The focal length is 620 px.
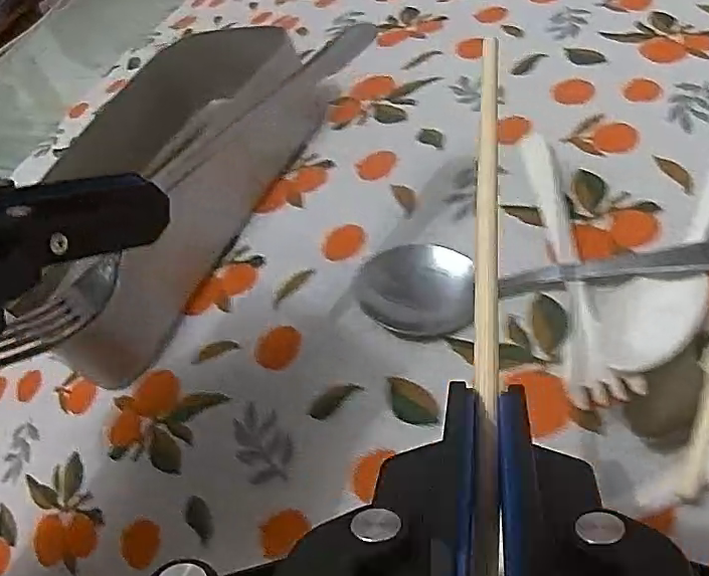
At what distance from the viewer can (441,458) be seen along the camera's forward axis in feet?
0.32

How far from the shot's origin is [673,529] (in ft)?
0.51

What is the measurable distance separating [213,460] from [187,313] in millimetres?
82

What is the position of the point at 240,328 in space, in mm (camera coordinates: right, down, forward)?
(-51, 18, 273)

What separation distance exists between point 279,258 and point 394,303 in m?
0.07

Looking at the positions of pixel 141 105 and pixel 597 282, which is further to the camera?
pixel 141 105

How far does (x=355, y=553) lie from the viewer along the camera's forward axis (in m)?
0.08

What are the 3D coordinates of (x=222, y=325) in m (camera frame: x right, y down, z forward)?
(-0.060, 0.017, 0.279)

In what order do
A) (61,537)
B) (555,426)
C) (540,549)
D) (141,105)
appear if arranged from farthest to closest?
(141,105)
(61,537)
(555,426)
(540,549)

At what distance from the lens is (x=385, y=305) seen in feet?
0.81

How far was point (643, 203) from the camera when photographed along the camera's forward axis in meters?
0.23

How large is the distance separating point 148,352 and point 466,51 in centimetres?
23.8

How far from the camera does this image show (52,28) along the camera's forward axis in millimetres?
808

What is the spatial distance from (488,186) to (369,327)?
4.13 inches

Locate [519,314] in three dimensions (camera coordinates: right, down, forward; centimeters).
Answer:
(6.0, 1.0, 22.2)

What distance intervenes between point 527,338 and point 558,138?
0.11 m

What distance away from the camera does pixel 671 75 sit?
0.871 ft

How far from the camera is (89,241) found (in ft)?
0.51

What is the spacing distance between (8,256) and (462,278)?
6.66 inches

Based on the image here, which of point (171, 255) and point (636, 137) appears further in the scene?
point (171, 255)

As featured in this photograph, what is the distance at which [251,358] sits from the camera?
0.853ft

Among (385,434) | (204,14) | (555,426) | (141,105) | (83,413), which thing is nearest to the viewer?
(555,426)

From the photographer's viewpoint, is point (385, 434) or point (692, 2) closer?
point (385, 434)
